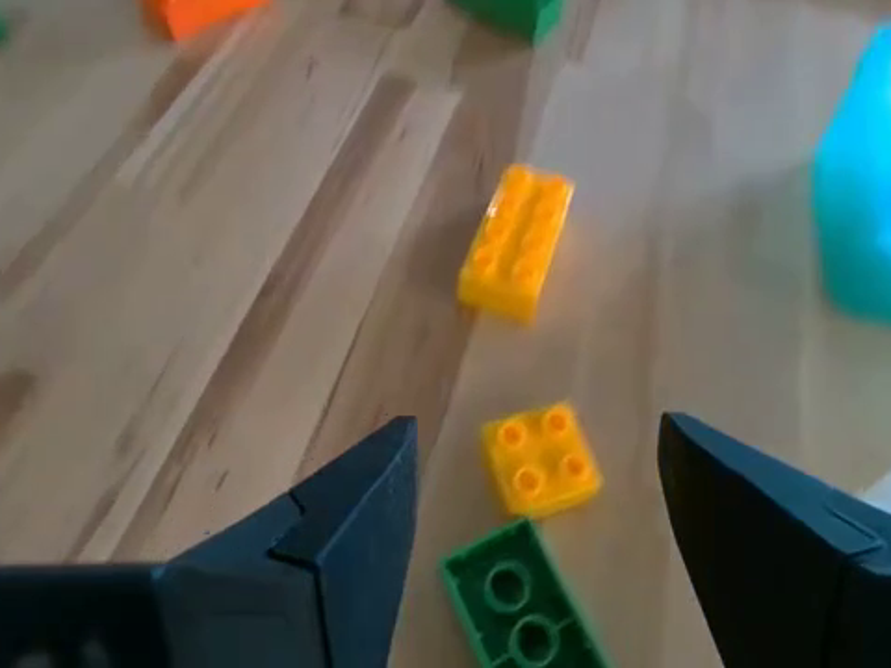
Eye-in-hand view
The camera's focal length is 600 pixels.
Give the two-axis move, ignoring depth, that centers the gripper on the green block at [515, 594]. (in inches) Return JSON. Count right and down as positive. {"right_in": -0.1, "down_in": 3.1}
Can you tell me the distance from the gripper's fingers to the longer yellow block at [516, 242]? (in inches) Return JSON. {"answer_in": 5.8}
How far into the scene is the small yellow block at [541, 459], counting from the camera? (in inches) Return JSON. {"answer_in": 7.9}
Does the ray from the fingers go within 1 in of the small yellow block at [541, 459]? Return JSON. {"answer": false}
